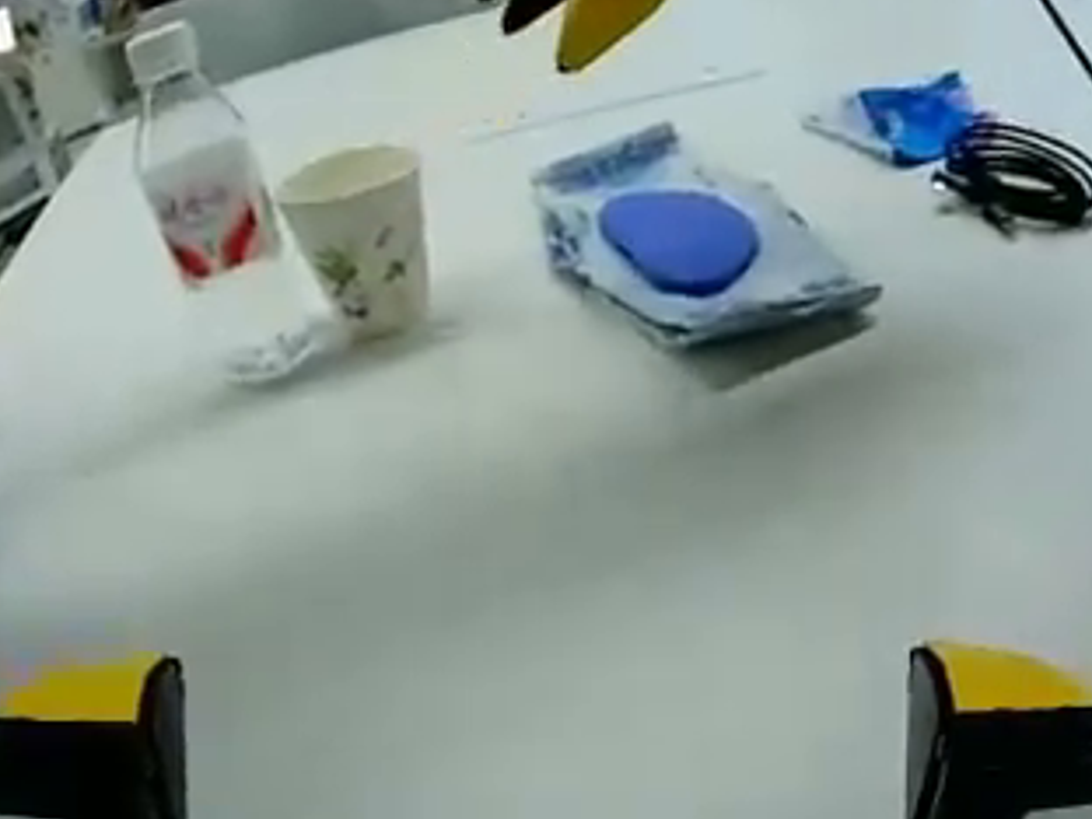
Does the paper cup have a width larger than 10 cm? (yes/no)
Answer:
No.
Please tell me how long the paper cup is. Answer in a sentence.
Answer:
End to end, the paper cup spans about 9.7 cm.
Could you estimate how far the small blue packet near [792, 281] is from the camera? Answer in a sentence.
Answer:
Relative to the camera, the small blue packet near [792, 281] sits at a depth of 34.6 cm.
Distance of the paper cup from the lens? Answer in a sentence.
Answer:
The camera sees the paper cup at a depth of 32.2 cm.
